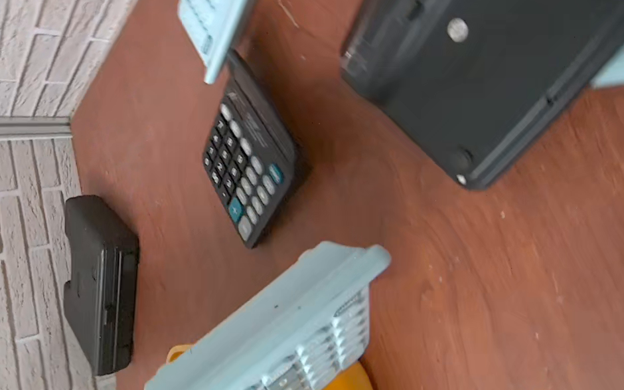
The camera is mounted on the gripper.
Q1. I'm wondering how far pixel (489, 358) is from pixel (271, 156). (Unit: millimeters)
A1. approximately 198 mm

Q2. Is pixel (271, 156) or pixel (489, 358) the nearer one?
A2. pixel (489, 358)

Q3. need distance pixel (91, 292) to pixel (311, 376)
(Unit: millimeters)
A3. approximately 533 mm

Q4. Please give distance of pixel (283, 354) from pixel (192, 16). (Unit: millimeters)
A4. approximately 367 mm

